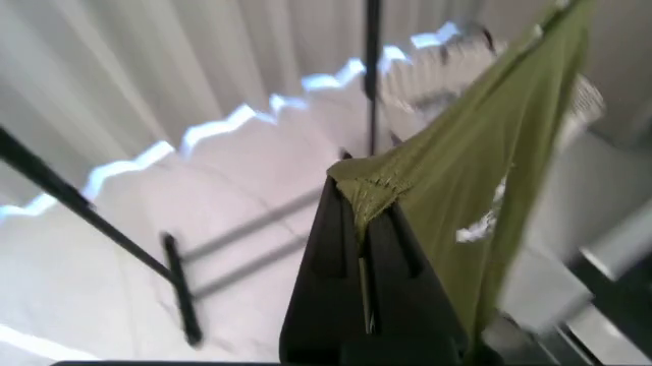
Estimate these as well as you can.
- pixel 24,242 depth estimate: 118.7 cm
- distance from camera to pixel 44,128: 113.1 cm
- pixel 318,18 depth value: 134.2 cm
- pixel 199,314 camera range: 99.5 cm
- depth reading for pixel 122,82: 114.7 cm
- depth reading for pixel 608,157: 121.8 cm
- estimated 3D distance, pixel 609,222 to pixel 24,242: 202.8 cm
- pixel 609,222 distance from viewpoint: 106.7 cm
